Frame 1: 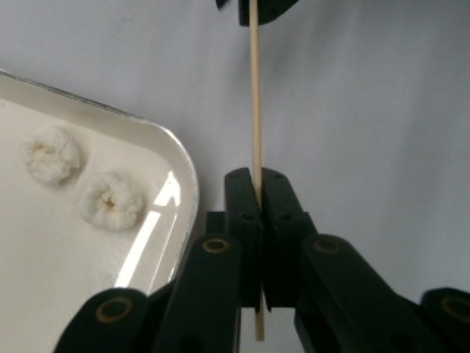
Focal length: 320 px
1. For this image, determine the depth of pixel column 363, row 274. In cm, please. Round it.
6
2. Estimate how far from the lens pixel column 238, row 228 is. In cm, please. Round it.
8
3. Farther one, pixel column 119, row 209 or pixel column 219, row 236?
pixel column 119, row 209
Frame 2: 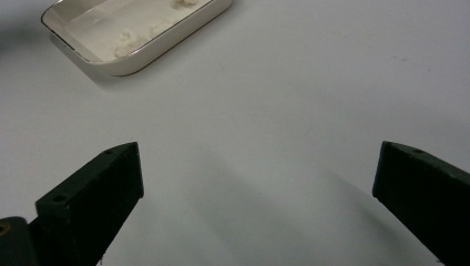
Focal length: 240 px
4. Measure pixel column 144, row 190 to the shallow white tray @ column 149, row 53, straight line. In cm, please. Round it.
10
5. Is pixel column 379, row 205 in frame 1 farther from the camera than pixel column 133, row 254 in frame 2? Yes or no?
yes
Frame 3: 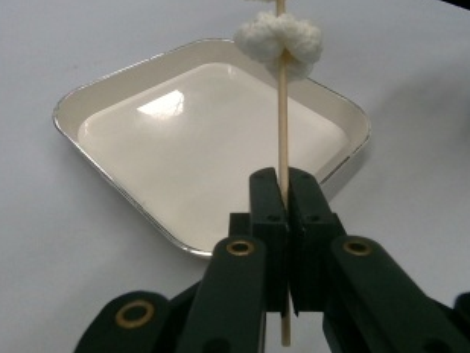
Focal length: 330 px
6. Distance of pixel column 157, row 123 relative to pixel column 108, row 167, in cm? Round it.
5
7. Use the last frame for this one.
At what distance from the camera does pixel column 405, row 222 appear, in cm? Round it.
18
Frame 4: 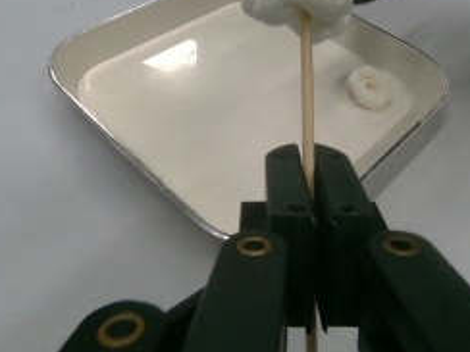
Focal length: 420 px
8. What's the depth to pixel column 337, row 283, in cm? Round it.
7
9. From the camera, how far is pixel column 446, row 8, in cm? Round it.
27
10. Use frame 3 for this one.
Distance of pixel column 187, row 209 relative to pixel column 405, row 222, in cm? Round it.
12
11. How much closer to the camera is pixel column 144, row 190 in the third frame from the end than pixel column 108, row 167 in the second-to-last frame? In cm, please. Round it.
6
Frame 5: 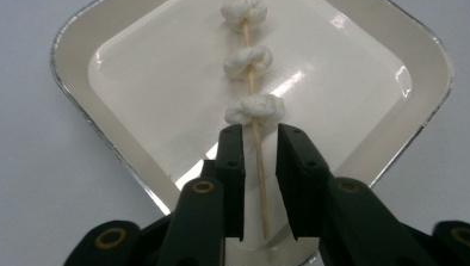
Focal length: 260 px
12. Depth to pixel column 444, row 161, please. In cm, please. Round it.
13
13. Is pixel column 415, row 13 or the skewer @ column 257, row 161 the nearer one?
skewer @ column 257, row 161
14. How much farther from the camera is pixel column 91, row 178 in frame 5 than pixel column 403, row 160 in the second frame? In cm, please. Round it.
4
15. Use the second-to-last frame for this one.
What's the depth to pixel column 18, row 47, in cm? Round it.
23
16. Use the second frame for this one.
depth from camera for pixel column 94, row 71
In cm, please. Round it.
19
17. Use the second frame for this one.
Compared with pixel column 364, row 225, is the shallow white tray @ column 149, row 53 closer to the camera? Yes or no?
no
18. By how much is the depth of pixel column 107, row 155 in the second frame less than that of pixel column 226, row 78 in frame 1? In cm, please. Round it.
7
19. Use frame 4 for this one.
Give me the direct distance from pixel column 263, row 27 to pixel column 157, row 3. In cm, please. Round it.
6
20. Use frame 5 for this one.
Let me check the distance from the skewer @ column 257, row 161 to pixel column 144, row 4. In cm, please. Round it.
11
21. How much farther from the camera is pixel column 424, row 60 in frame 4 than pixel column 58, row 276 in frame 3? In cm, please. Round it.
6
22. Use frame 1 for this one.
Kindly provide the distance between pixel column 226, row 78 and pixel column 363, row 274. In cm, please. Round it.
11
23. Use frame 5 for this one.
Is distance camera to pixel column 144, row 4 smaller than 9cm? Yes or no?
no
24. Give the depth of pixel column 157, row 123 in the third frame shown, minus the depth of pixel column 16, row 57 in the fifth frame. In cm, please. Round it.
8
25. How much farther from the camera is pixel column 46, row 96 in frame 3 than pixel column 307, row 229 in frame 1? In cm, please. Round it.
15
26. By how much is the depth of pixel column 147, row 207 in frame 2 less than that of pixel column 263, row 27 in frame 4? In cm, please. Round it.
12
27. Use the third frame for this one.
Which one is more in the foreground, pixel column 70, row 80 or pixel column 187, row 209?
pixel column 187, row 209
